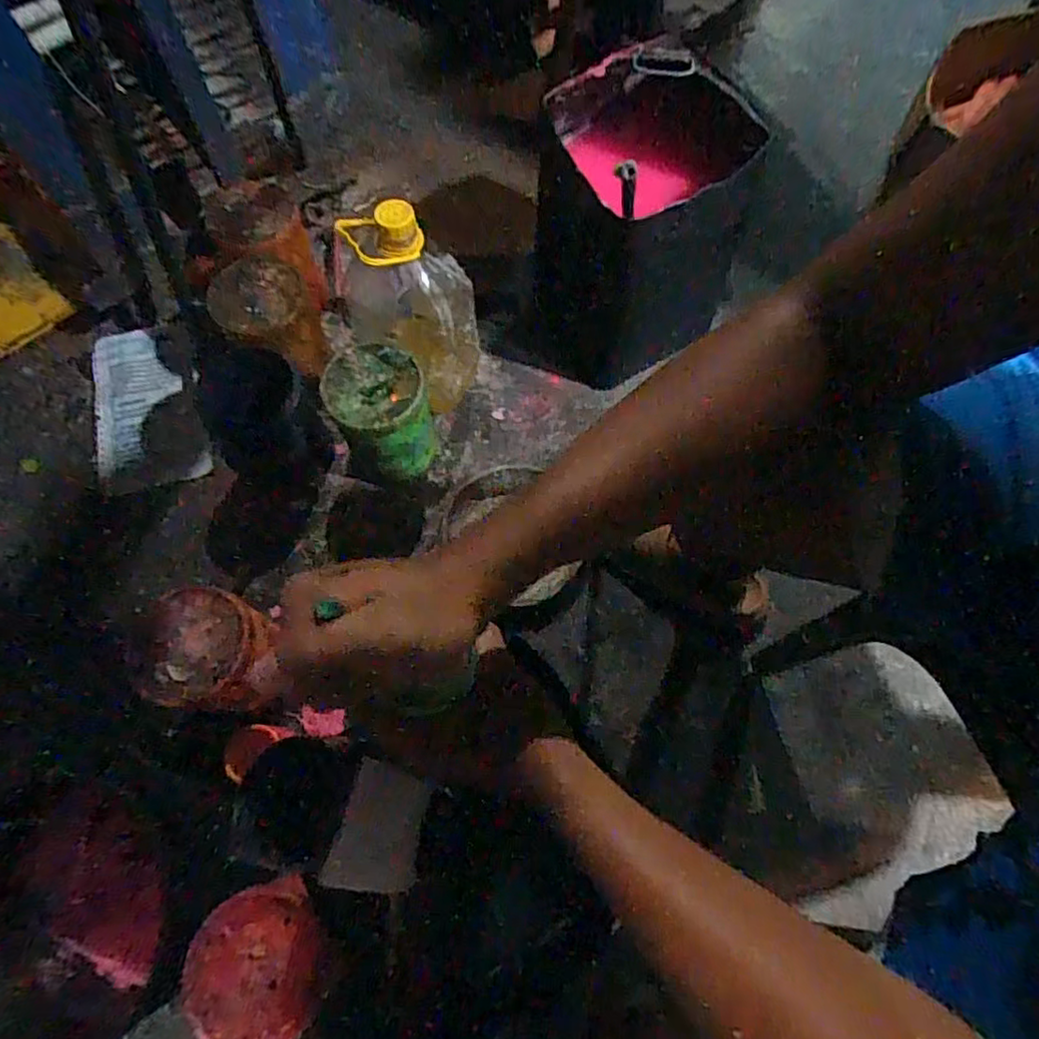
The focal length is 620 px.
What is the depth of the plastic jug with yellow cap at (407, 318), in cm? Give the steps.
Edges: (338, 218), (470, 388)
True size ≈ 28.9 cm
Apparent size = √((470 - 338)² + (388 - 218)²) = 215 px
Distance = focal length × true size / apparent size = 620 × 28.9 / 215 = 83.3 cm
